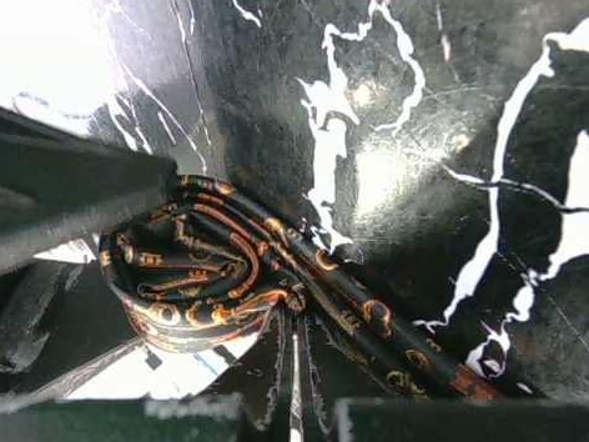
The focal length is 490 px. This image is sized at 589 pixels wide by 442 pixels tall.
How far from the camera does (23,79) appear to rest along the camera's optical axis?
0.26 m

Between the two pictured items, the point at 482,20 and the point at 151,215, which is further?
the point at 151,215

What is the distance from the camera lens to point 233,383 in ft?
0.28

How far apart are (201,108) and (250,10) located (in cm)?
4.1

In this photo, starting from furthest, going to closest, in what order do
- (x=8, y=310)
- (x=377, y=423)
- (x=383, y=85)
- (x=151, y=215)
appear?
(x=8, y=310)
(x=151, y=215)
(x=383, y=85)
(x=377, y=423)

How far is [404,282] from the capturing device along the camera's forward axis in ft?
0.34

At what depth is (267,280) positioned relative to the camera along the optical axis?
0.14 meters

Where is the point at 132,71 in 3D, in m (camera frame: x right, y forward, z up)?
(-0.047, 0.144, 0.043)

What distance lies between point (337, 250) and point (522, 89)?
2.60 inches

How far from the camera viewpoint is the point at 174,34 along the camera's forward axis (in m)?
0.11

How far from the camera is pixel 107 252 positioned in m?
0.14

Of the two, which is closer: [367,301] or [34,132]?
[367,301]

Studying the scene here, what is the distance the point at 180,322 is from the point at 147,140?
0.07 m

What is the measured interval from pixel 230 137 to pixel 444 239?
0.06 metres

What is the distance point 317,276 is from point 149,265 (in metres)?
0.05

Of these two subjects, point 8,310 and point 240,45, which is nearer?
point 240,45

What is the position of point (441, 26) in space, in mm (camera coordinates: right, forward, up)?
(18, 62, 24)

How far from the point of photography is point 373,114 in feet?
0.26

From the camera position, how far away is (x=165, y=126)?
0.497 ft

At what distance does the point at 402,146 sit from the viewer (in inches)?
3.14

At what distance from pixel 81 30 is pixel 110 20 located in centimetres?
2.7

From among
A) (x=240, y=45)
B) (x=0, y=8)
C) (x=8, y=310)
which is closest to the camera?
(x=240, y=45)

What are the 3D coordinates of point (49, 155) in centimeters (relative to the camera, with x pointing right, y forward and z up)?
(-6.6, 13.2, 1.7)
